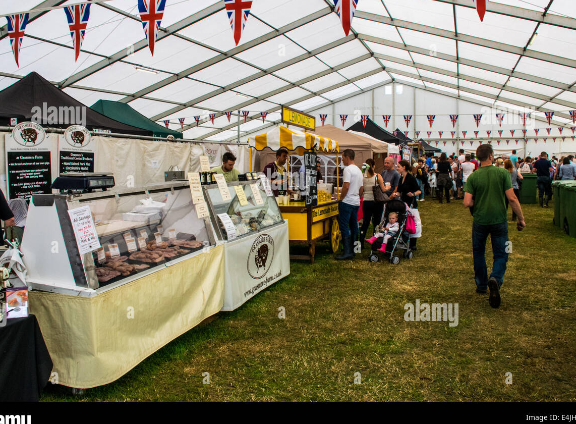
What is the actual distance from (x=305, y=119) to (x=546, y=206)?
10.1 m

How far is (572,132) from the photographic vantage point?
1056 inches

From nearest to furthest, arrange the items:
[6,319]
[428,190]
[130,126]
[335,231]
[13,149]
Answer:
[6,319] → [13,149] → [335,231] → [130,126] → [428,190]

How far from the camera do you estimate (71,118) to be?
752cm

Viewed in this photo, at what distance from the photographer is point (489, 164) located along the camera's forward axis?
471 cm

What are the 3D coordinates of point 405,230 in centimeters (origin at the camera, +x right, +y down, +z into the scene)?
(210, 33, 708)

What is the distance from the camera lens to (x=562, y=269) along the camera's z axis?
6167 mm

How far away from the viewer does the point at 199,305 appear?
12.9 ft

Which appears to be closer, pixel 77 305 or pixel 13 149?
pixel 77 305

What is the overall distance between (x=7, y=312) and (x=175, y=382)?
4.22 feet

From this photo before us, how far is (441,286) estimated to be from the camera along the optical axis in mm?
5423

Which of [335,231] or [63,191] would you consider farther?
[335,231]

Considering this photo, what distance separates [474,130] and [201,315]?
2967cm

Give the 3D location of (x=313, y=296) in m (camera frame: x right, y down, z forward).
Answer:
(0.33, 1.08, 5.12)

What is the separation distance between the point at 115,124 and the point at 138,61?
19.8 feet

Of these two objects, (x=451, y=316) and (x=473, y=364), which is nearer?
(x=473, y=364)

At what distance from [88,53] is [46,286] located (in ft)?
38.7

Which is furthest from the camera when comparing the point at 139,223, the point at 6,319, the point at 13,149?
the point at 13,149

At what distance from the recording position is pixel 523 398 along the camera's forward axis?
9.37 ft

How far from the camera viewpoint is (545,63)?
1428cm

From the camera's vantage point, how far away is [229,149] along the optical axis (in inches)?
521

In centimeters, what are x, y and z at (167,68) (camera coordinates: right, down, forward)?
(-466, -551, 1506)

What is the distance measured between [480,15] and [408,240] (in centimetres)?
388
